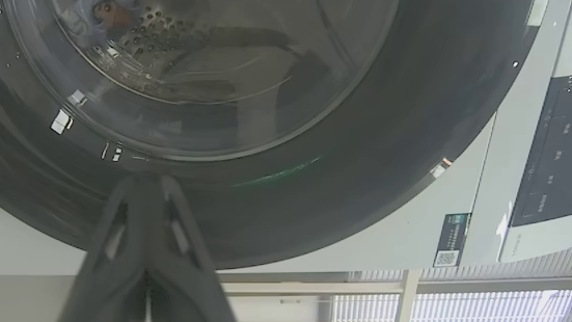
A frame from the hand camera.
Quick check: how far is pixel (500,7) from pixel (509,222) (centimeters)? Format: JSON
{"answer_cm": 23.7}

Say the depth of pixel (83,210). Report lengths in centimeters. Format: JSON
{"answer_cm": 41.3}

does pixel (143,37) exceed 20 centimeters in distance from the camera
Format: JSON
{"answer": true}

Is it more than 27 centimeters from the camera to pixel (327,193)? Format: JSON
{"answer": true}

